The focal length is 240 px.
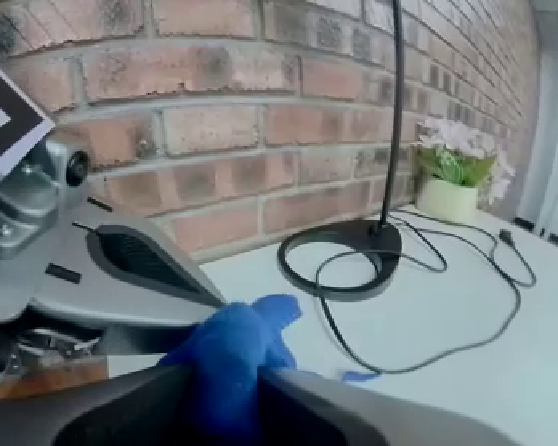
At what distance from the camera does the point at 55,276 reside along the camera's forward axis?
0.06m

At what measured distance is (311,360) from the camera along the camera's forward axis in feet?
0.60

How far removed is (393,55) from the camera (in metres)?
0.37

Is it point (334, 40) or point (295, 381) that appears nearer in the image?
point (295, 381)

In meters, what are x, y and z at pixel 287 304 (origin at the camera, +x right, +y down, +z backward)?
(0.006, 0.044, -0.128)

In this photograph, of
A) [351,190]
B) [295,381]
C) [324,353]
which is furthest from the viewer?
[351,190]

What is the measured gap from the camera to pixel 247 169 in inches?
11.42

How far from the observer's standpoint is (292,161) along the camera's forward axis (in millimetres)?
325

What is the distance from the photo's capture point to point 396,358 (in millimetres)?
185

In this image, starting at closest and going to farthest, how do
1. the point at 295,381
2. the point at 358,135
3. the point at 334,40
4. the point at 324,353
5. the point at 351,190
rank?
the point at 295,381
the point at 324,353
the point at 334,40
the point at 358,135
the point at 351,190

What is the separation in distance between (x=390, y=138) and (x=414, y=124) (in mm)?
95

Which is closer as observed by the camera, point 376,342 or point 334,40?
point 376,342

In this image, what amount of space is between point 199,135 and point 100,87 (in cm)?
11.0

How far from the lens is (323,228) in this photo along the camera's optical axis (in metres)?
0.37

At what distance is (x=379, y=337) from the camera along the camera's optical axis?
0.21m

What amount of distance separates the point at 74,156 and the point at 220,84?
0.20 metres

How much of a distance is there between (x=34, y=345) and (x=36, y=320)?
0.04 m

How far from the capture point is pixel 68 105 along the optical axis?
15.5 centimetres

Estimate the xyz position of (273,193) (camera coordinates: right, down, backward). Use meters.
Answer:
(-0.007, -0.040, -0.326)

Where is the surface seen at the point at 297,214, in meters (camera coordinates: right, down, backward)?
(0.028, -0.013, -0.365)

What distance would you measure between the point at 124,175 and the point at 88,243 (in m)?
0.15

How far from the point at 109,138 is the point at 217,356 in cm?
21.7
